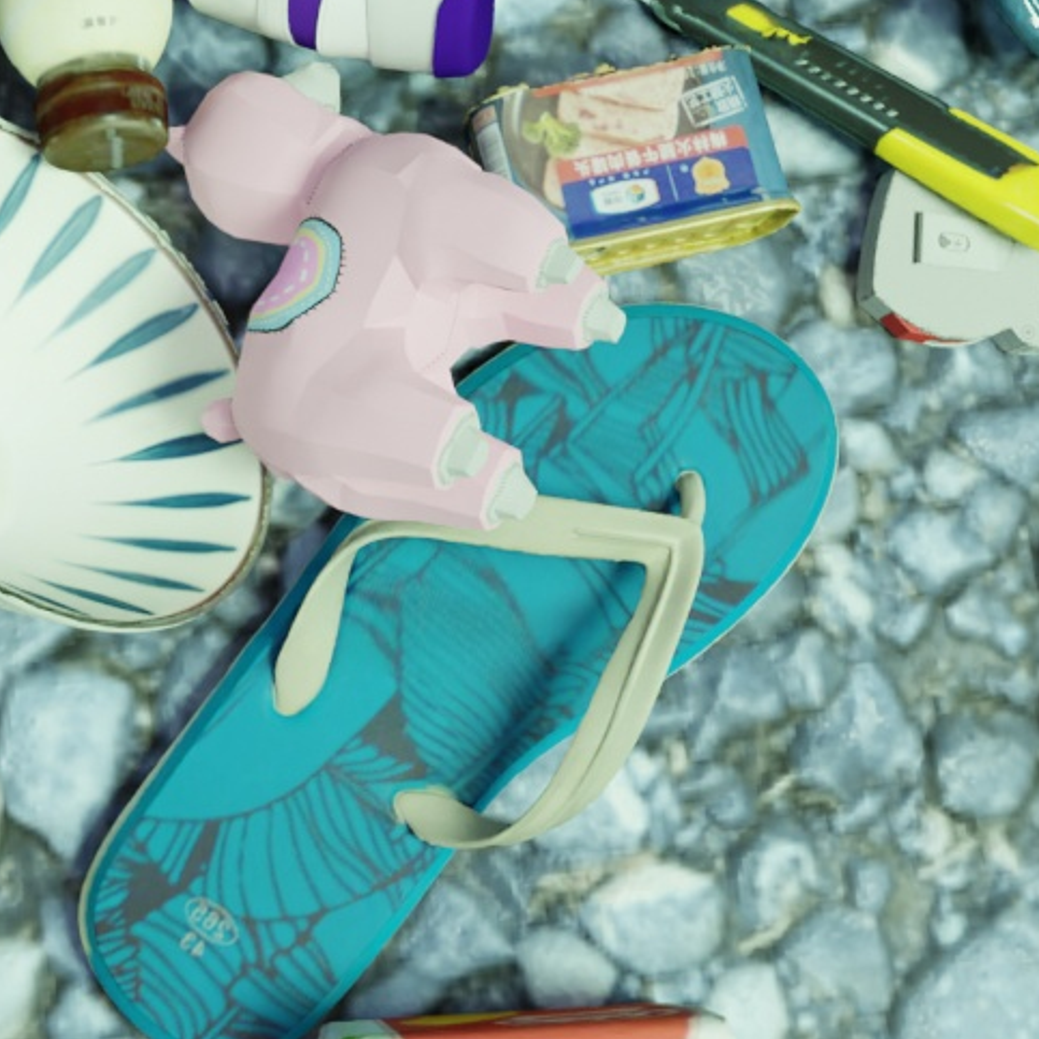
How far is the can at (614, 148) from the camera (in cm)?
63.9
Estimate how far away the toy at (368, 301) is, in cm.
59.3
